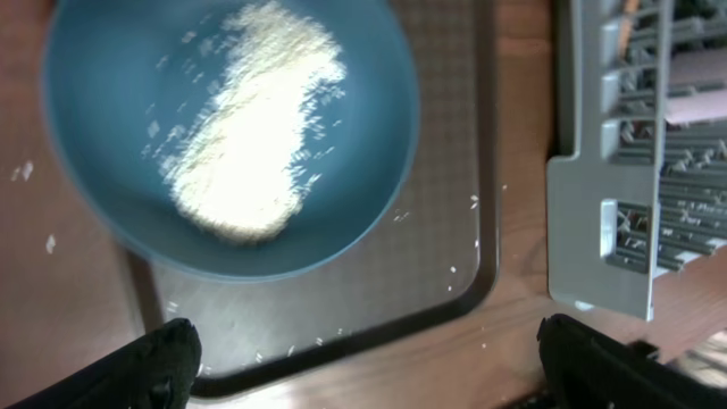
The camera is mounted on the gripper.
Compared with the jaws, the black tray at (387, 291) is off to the right.
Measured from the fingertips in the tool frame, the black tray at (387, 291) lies 0.019 m right, 0.140 m down and 0.188 m forward.
